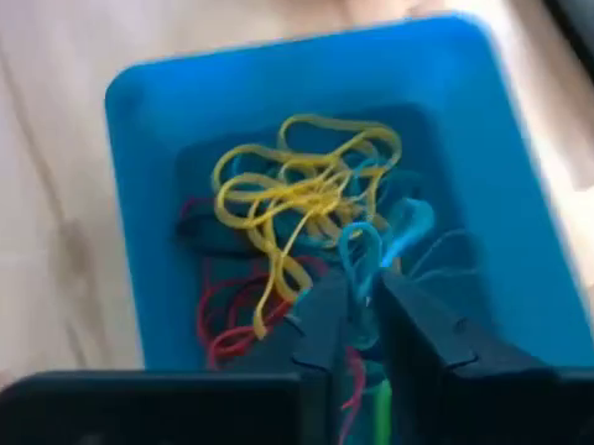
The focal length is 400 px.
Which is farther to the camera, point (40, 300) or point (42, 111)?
point (42, 111)

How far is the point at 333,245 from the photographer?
0.218 m

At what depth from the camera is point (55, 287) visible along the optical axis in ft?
0.761

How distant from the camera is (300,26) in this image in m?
0.268

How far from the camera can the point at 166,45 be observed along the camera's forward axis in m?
0.264

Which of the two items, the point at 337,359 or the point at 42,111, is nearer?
the point at 337,359

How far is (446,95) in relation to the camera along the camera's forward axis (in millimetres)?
235

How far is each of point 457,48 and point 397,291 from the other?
0.570 feet

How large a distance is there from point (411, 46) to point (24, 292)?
0.248m

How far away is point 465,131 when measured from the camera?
0.224m

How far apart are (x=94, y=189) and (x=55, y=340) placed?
0.085 m

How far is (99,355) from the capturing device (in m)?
0.224

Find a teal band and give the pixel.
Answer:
(360, 258)

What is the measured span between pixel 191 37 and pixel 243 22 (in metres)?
0.035

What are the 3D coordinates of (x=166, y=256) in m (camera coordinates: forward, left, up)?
(0.207, 0.064, -0.017)

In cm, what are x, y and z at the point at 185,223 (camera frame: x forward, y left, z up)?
(22.6, 6.0, 0.0)

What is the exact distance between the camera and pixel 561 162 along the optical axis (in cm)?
25.0

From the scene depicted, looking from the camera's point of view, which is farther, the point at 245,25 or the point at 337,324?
the point at 245,25
